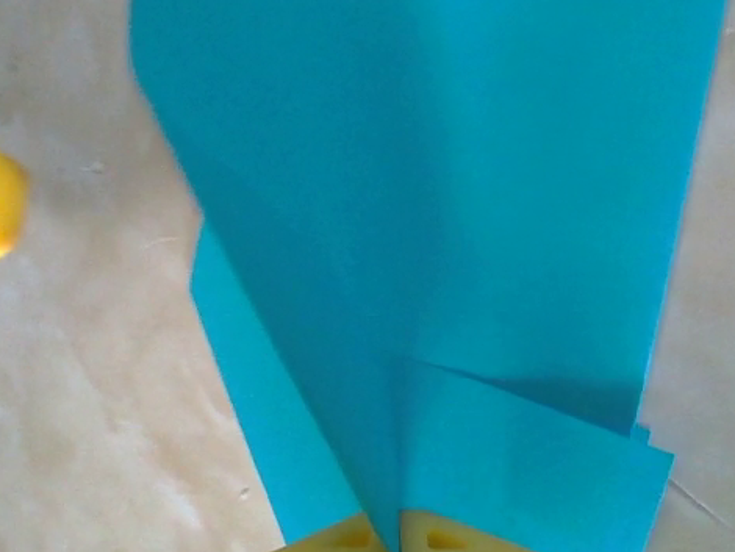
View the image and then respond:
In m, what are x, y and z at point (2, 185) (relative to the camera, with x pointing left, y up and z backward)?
(0.061, 0.015, -0.106)

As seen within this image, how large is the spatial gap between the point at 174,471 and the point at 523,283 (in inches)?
3.58

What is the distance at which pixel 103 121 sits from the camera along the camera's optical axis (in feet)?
0.55

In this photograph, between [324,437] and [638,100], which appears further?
[324,437]

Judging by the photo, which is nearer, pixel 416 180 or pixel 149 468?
pixel 416 180

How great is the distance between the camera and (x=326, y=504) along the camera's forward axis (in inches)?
4.57

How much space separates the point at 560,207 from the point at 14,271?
0.515 feet

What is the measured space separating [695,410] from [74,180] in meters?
0.16

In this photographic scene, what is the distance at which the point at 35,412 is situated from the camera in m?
0.17

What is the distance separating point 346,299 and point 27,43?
5.62 inches

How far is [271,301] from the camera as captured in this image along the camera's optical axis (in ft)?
0.42

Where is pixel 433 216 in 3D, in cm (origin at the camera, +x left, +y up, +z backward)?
(-1.2, 1.0, -11.0)

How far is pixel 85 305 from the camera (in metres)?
0.16

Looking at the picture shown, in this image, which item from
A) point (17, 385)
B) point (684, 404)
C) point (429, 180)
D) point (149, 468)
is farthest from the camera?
point (17, 385)

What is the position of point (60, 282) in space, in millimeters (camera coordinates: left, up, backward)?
(83, -2, -170)

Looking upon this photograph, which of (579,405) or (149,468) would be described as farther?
(149,468)

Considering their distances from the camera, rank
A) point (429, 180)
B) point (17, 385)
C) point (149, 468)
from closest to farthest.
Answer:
point (429, 180) < point (149, 468) < point (17, 385)

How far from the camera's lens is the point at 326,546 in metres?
0.08

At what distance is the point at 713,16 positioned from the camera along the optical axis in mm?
93

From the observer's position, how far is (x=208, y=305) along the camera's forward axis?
14.0cm

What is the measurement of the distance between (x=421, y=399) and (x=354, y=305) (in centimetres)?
2.3

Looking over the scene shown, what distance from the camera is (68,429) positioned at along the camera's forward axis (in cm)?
16.1
